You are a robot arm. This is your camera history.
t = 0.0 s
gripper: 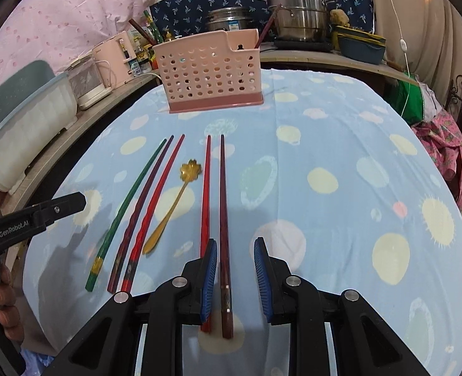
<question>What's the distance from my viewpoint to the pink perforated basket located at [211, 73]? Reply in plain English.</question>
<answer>Roughly 29.2 centimeters from the viewpoint.</answer>
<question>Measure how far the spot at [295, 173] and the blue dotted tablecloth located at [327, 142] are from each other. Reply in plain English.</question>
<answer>roughly 7.5 centimeters</answer>
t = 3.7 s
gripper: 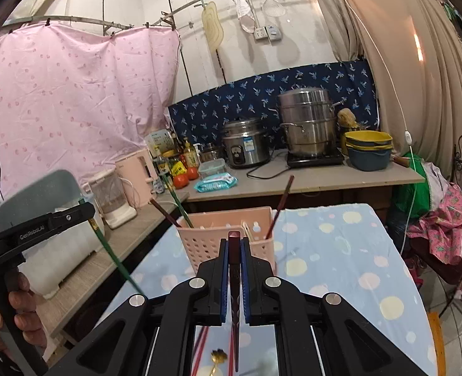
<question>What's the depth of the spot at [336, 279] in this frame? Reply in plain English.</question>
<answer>I'd say 31.8 centimeters.</answer>
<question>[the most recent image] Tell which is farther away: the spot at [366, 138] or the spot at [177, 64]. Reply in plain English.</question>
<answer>The spot at [177, 64] is further.</answer>
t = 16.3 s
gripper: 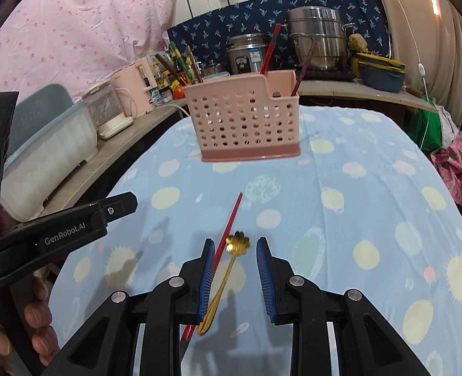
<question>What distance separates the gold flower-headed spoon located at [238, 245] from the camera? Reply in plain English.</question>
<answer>Roughly 20.5 centimeters from the viewpoint.</answer>
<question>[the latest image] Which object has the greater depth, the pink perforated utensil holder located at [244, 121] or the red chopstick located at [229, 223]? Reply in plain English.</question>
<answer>That's the pink perforated utensil holder.</answer>
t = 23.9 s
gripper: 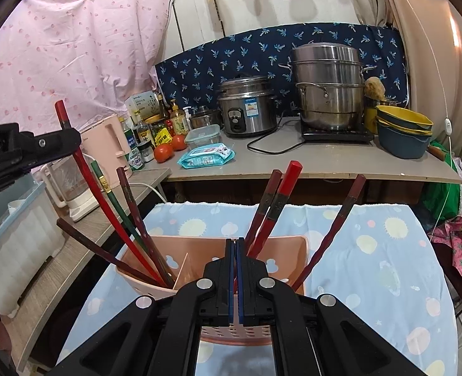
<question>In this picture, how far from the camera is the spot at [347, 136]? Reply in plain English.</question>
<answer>The camera is 57.9 centimeters from the spot at [347, 136].</answer>
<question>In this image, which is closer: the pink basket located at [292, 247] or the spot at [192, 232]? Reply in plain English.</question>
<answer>I'd say the pink basket located at [292, 247].</answer>
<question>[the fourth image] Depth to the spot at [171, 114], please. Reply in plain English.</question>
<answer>Estimated at 96.4 centimeters.</answer>
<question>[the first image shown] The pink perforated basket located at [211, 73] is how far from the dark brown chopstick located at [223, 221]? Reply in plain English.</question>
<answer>~25.7 centimeters</answer>
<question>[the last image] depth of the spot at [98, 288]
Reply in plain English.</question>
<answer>That's 29.5 centimeters.</answer>
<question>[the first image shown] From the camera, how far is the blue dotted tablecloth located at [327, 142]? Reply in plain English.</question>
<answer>22.3 centimeters or so.</answer>
